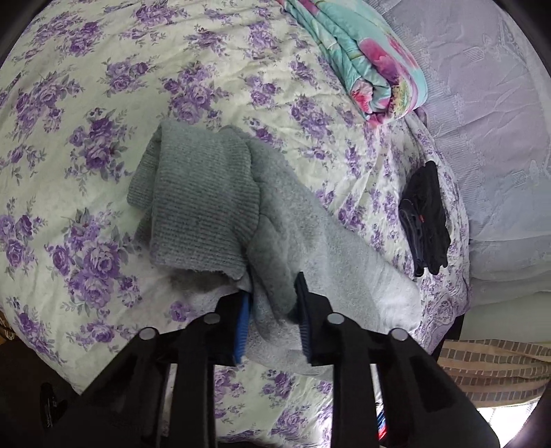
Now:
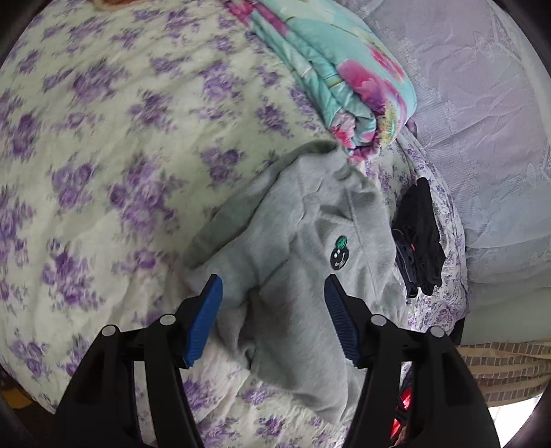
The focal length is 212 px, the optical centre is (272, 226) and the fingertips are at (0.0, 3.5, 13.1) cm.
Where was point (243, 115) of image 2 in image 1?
[281, 62]
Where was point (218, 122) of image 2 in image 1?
[260, 62]
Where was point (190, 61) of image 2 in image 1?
[239, 17]
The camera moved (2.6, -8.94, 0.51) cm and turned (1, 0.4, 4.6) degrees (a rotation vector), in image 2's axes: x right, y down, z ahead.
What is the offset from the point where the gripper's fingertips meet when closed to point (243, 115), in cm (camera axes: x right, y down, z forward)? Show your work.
Match in image 1: (281, 62)
Lens distortion: too large to triangulate
Depth by eye: about 22.6 cm
Right of the camera: about -3.4 cm
Down from the camera: about -13.3 cm
Offset = (right, down, depth) - fingertips = (-3.4, -13.3, 22.6) - (0.0, 3.5, 13.1) = (-3.4, -16.8, 9.5) cm
Between the fingers? no
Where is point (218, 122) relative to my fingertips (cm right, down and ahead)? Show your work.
Match in image 1: (260, 62)
Lens distortion: too large to triangulate
Depth by eye: about 20.6 cm
Right of the camera: about -5.9 cm
Down from the camera: about -11.3 cm
Offset = (right, down, depth) - fingertips = (-5.9, -11.3, 20.6) - (0.0, 3.5, 13.1) = (-5.9, -14.8, 7.5) cm
Between the fingers? no
